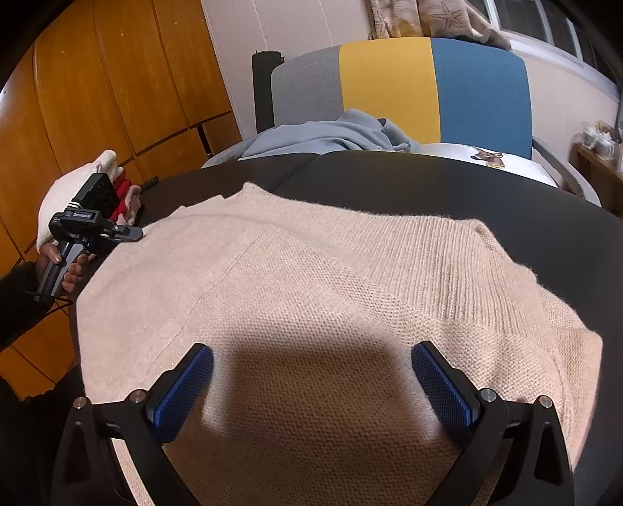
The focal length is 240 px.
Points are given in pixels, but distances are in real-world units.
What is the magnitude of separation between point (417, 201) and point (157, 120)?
1344mm

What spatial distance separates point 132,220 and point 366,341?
0.55 meters

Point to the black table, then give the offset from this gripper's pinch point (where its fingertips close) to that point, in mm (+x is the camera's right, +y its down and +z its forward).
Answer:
(389, 175), offset (111, -177, 183)

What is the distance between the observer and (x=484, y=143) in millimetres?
580

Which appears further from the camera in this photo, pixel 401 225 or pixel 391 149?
pixel 391 149

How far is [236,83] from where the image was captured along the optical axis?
1141 mm

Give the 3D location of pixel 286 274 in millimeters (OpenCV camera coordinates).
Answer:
(-15, 1, 143)

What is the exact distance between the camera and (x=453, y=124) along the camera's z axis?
2.006 ft

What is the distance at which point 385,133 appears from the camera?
68.4cm

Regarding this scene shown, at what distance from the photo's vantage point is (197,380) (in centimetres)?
8.7

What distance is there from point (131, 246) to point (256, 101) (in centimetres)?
119.1

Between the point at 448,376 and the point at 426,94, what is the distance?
3.034 ft

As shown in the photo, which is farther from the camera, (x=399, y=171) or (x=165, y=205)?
(x=165, y=205)

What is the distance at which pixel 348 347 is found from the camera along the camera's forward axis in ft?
0.34

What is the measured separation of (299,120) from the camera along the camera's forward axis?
931 mm

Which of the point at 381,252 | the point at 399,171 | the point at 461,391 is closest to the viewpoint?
the point at 461,391

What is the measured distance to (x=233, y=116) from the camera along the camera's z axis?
132.6 cm

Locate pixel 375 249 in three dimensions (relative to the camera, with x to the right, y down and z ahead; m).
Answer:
(0.044, -0.016, 0.160)
